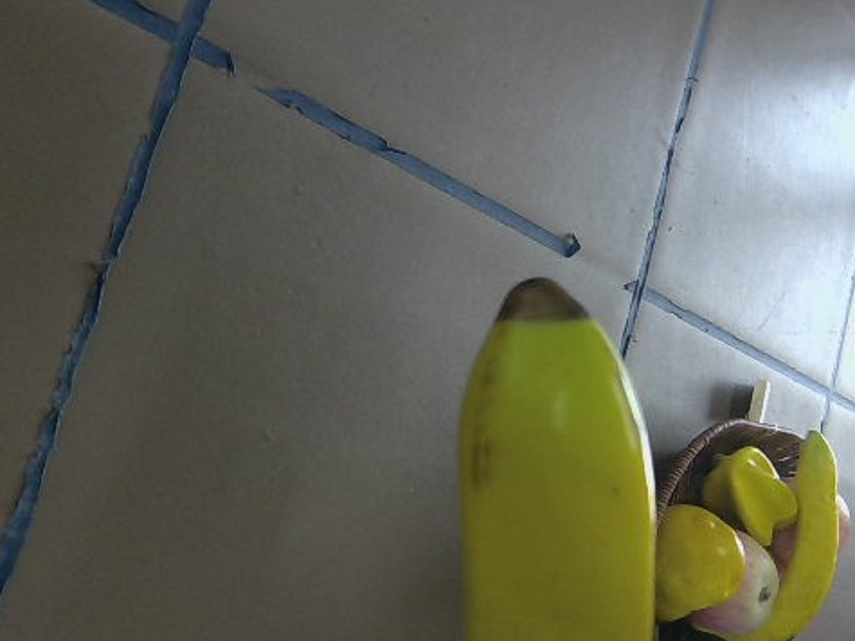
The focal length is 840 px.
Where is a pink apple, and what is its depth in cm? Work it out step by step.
Location: (746, 611)
Opposite edges: (719, 633), (767, 551)
Span in pixels = √((767 - 719)² + (633 - 551)²) = 95 px
Physical span ≈ 7.4 cm
Distance from the camera = focal length · physical span / span in pixels = 840 · 7.4 / 95 = 65.4 cm
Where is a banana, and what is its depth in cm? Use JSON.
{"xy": [807, 584], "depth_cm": 64.7}
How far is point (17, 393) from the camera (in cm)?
33.9
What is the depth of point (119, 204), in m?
0.361
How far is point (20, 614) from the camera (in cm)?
34.6
